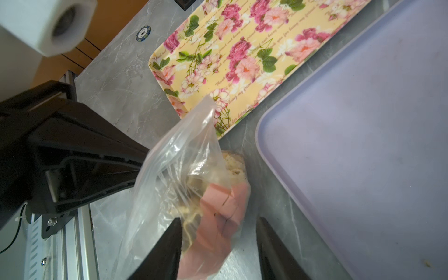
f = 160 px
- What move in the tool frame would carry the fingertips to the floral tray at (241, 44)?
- right 3.0 cm, up 9.8 cm, forward 18.8 cm
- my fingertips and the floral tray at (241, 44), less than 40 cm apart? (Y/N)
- Y
